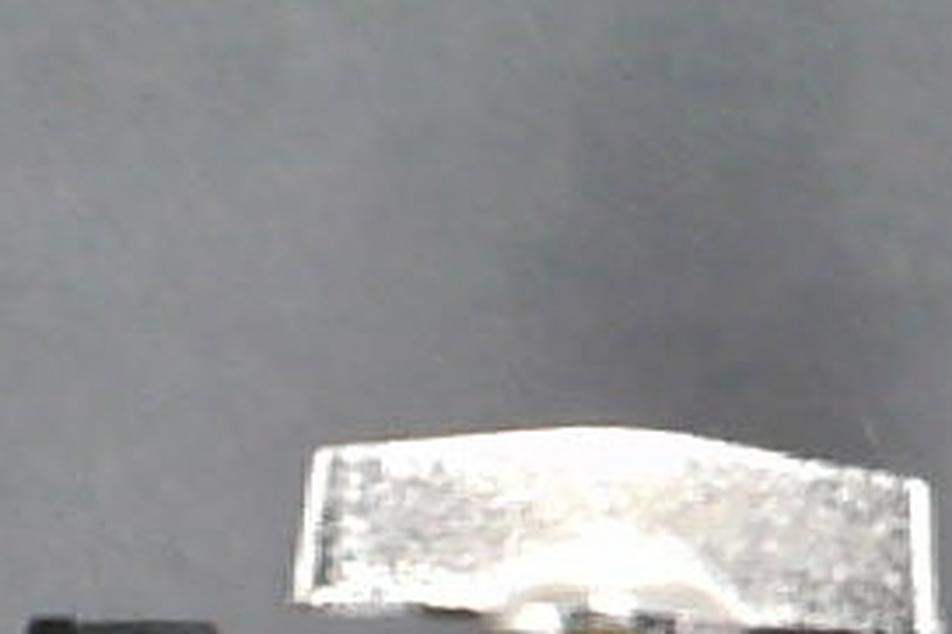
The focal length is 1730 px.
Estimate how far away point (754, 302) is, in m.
0.452
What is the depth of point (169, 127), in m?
0.463
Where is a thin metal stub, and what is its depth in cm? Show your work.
Pixel: (614, 534)
Opposite edges: (302, 534), (929, 534)
Size in the image = 929 - 302 = 627 px
True size ≈ 4.9 cm
Distance = focal length * true size / size in the image = 1730 * 4.9 / 627 = 13.5 cm
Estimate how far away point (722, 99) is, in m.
0.474
